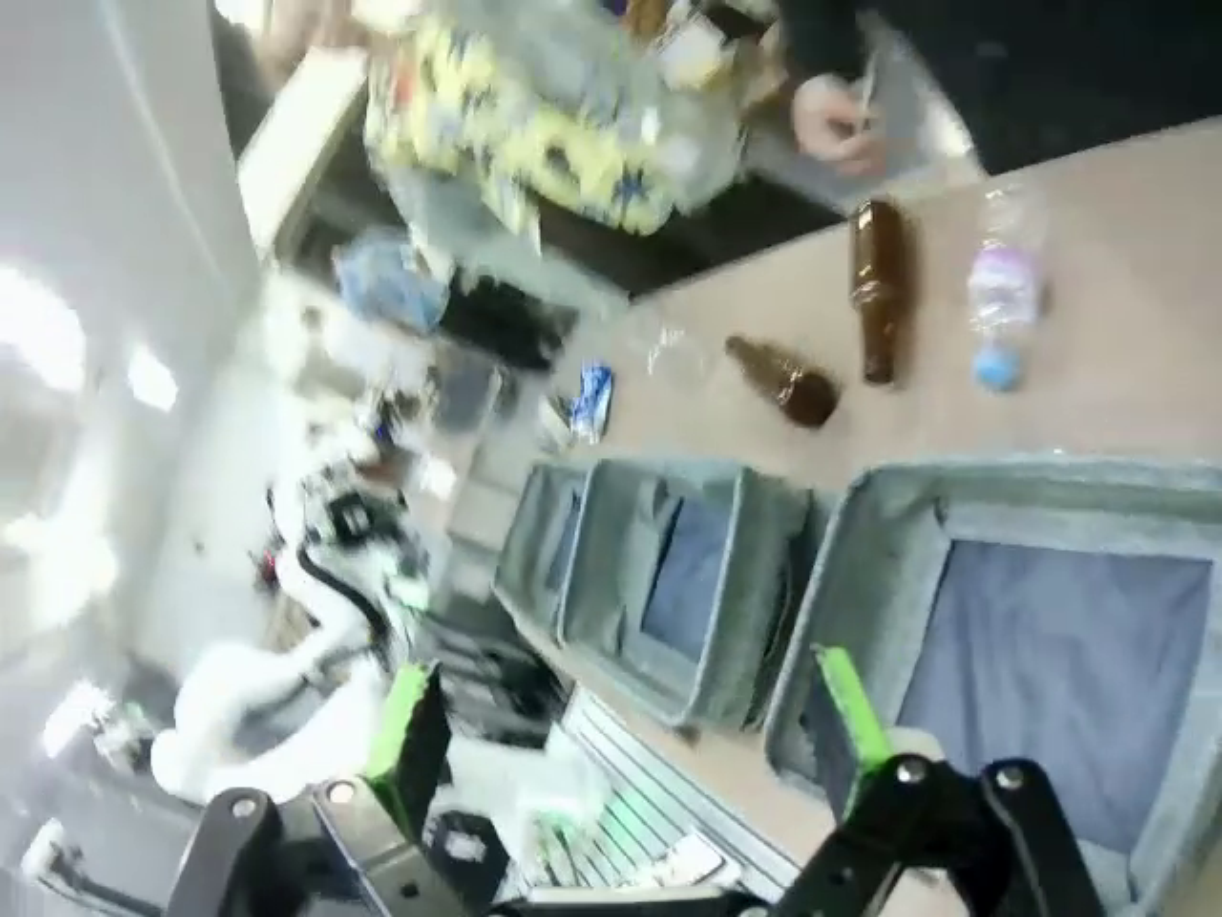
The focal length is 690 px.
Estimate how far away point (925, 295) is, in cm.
55.5
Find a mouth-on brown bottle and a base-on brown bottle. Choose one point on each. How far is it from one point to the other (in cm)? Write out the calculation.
Mouth-on brown bottle: at (881, 256), depth ~ 56.3 cm
Base-on brown bottle: at (778, 373), depth ~ 64.0 cm
Offset across the image ~ 12.7 cm
Depth offset = 64.0 - 56.3 = 7.7 cm
Total distance = sqrt(offset across the image**2 + depth offset**2) = sqrt(12.7**2 + 7.7**2) = 14.9 cm
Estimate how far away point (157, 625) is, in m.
4.501
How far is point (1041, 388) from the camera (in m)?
0.415
